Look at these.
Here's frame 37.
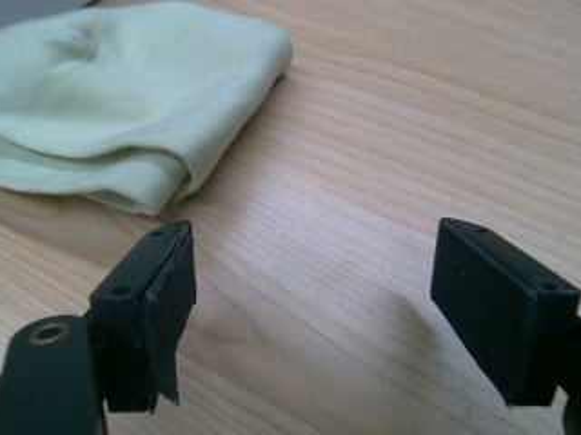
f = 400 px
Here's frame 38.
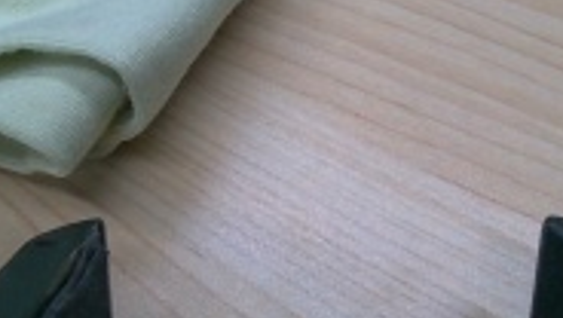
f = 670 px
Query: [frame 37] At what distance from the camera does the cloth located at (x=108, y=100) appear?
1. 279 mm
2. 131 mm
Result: 2. 131 mm
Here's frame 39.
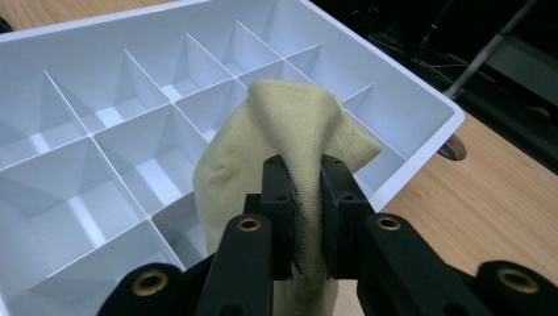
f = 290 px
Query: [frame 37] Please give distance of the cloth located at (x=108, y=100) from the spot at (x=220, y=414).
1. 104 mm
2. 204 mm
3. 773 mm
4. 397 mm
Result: 1. 104 mm
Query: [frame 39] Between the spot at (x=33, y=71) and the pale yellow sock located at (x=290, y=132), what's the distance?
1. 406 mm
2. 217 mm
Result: 2. 217 mm
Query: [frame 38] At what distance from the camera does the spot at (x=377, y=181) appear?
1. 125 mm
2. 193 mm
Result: 1. 125 mm
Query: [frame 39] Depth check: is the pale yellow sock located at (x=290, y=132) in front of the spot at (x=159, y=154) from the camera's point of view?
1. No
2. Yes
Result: 2. Yes
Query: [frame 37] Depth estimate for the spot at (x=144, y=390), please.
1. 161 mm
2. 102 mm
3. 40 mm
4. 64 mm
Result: 4. 64 mm
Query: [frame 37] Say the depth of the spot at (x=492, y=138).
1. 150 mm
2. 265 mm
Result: 1. 150 mm
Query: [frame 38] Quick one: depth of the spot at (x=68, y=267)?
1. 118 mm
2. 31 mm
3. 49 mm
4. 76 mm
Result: 4. 76 mm
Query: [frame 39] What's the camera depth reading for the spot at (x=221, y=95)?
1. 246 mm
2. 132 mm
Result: 1. 246 mm
